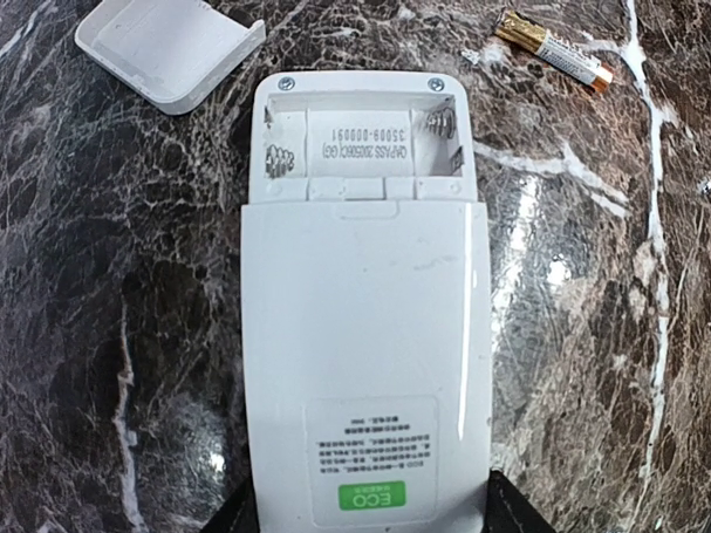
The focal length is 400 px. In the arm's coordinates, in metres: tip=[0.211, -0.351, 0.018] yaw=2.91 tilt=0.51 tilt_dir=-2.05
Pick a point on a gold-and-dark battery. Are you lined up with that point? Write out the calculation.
Gold-and-dark battery: at (517, 28)
Spot straight below the gripper: (374, 495)
Error right in the picture ≈ 0.051 m
Error up in the picture ≈ 0.138 m
Picture right, in the arm's axes = (cos(yaw), sin(yaw)) = (cos(2.91), sin(2.91)) = (-0.973, 0.230)
Picture up, in the arm's axes = (-sin(yaw), cos(yaw)) = (-0.230, -0.973)
Move = error right × picture right + error up × picture up = 0.051 × (-0.973, 0.230) + 0.138 × (-0.230, -0.973) = (-0.081, -0.123) m
Target = tip + move = (0.211, -0.351) + (-0.081, -0.123) = (0.130, -0.474) m
Distance to move = √((-0.081)² + (-0.123)²) = 0.147 m
Lined up (within 0.02 m)? 0.147 ≥ 0.02, so no
